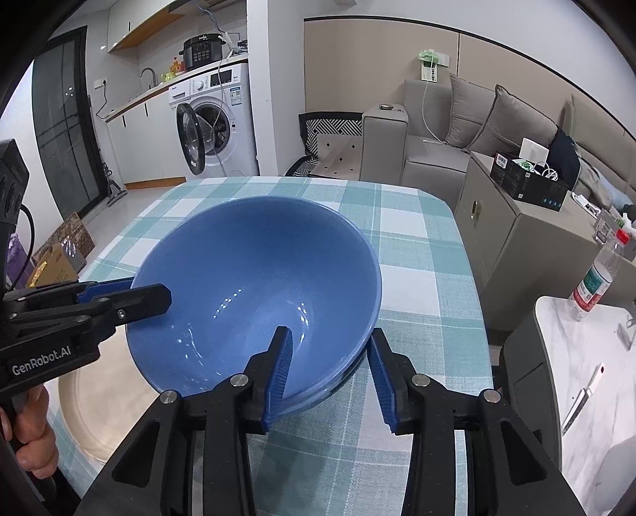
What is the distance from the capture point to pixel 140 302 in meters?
0.105

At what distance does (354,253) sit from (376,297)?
45 mm

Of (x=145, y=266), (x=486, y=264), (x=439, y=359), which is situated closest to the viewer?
(x=145, y=266)

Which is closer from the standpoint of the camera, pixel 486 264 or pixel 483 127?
pixel 486 264

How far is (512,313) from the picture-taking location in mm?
524

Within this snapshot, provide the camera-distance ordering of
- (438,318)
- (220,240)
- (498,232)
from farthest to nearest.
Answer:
(498,232), (438,318), (220,240)

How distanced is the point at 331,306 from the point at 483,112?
1.452 meters

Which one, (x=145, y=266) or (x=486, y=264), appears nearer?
(x=145, y=266)

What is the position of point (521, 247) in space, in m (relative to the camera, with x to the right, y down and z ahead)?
(0.406, -0.058, 0.395)

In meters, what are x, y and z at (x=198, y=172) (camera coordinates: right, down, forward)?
(-0.755, -0.589, 1.174)

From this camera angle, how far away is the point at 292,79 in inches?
45.72

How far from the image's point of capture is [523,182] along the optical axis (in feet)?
1.162

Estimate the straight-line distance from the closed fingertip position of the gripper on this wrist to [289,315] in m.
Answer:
0.075

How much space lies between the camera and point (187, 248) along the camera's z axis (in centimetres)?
17.5

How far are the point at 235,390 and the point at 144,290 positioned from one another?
0.093m

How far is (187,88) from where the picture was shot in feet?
3.136

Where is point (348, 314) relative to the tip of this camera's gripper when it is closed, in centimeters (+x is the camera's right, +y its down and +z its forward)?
(1.1, -1.1, 2.7)

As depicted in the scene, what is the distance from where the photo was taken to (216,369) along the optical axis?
0.156 m

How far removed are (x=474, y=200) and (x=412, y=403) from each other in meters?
0.737

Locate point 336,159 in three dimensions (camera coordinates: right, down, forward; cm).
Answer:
(5.3, -88.0, 171.5)

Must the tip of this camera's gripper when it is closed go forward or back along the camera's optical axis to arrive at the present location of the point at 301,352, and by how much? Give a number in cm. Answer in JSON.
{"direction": "forward", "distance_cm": 4.7}

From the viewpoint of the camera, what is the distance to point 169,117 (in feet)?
3.908

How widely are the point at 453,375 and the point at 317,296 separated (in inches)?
6.09

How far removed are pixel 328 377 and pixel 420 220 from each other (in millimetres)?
356

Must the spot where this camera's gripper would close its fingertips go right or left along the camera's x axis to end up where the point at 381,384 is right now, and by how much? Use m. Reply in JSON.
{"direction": "right", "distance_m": 0.019}

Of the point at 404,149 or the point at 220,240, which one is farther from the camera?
the point at 404,149

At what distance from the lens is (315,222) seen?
0.597ft
